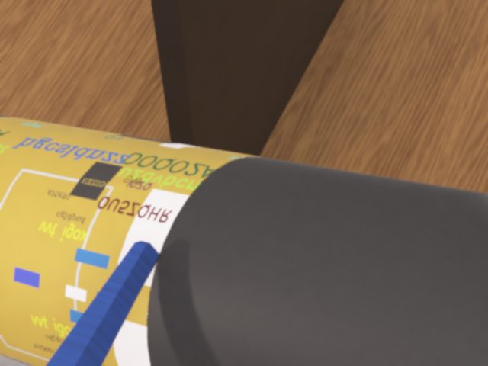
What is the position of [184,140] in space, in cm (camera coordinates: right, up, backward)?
(-8.5, 6.0, -148.8)

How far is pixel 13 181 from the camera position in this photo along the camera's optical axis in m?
0.346

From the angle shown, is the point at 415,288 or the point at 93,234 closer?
the point at 415,288

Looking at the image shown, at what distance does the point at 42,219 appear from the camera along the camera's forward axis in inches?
13.03

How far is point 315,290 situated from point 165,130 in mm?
1631

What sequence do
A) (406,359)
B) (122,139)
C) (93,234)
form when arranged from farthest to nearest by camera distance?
(122,139) > (93,234) > (406,359)

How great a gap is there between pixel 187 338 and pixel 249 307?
0.078 feet

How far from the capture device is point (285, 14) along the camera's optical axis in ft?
5.570

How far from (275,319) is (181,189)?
0.188 ft

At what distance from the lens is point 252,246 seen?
0.941 ft

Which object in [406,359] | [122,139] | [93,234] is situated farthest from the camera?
[122,139]

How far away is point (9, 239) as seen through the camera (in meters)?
0.336

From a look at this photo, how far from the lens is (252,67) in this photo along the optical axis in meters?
1.623

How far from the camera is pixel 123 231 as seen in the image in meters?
0.312

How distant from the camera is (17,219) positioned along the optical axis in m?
0.337

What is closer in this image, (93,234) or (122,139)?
(93,234)

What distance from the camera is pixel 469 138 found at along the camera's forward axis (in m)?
1.860

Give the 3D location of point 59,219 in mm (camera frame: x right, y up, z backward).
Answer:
(-58, -11, -327)

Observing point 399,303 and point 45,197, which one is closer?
point 399,303

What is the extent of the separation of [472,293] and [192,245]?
82 mm

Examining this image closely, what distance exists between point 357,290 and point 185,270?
0.179ft

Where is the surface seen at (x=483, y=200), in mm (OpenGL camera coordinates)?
(65, -5, -283)

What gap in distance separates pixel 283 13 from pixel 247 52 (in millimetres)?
145
